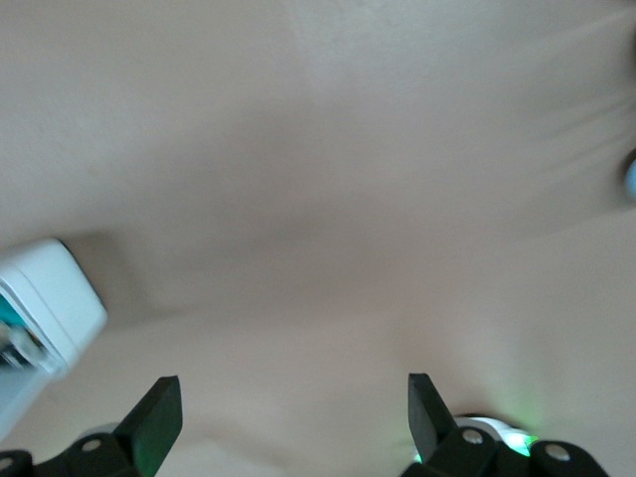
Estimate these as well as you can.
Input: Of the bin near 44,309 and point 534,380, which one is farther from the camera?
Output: Point 534,380
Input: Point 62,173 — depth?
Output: ~49.9 cm
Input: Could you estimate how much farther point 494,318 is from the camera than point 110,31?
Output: ~16.1 cm
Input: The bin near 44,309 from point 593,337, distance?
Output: ~78.7 cm
